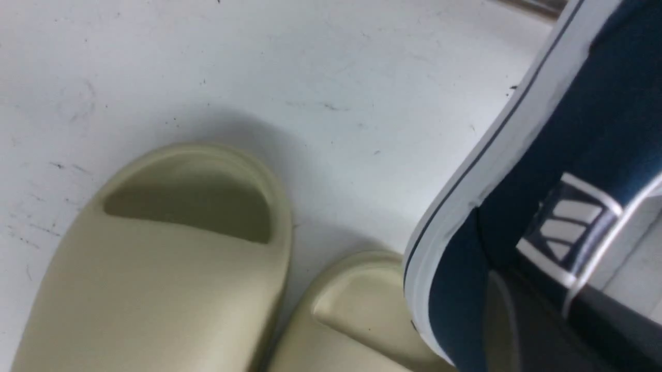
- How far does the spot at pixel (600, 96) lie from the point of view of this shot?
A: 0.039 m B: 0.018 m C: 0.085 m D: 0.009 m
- C
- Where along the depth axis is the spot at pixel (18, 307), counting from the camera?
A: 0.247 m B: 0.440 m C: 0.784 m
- A
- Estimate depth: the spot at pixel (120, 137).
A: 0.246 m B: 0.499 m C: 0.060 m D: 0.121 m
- A
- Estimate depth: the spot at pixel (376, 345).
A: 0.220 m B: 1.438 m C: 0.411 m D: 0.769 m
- A
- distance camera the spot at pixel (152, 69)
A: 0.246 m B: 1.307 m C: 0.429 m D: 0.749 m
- A
